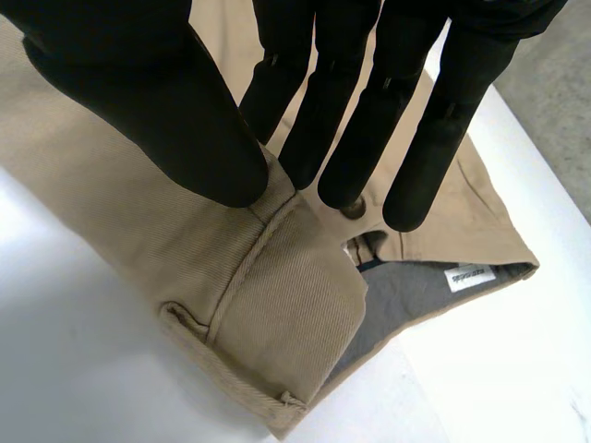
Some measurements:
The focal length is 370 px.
### please estimate depth for the point at (557, 417)
Measure in centimeters.
About 27.4 cm.

### Checking: how far is the point at (74, 362) from my camera right now (centimeters)?
About 12.6 cm.

### The point at (449, 411) or the point at (548, 248), farther from camera?
The point at (548, 248).

